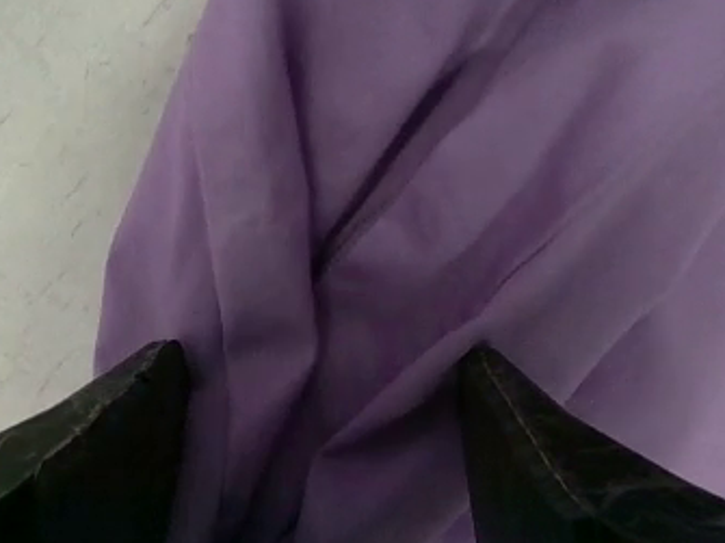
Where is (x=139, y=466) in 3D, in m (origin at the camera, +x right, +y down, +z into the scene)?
(-0.031, 0.027, 0.116)

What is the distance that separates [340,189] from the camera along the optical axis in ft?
0.484

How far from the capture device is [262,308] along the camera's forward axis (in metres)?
0.147

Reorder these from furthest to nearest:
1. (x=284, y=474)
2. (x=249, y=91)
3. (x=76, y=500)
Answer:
(x=284, y=474), (x=249, y=91), (x=76, y=500)

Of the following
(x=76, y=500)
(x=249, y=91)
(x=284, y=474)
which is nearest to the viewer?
(x=76, y=500)

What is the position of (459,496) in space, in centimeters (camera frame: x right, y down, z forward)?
(1.9, 4.4, 16.6)

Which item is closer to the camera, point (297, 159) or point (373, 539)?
point (297, 159)

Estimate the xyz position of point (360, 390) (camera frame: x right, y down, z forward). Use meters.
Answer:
(0.000, 0.022, 0.161)

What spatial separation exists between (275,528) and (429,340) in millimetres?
50

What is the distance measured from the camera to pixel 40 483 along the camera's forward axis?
8.4 centimetres

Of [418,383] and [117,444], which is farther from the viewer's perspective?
[418,383]

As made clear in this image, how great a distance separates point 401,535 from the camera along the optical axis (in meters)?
0.167

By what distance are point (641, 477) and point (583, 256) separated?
6.8 centimetres

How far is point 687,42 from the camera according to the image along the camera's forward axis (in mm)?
134

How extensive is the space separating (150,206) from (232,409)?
0.128ft

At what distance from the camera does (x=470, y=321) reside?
15.2 cm

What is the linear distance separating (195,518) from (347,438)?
32 mm

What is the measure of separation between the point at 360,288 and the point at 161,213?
3.8 cm

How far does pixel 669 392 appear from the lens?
164mm

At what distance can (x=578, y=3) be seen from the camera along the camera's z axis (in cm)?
13.5

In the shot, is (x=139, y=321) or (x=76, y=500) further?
(x=139, y=321)

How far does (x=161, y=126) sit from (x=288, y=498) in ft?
0.249

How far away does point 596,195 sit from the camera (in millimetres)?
145
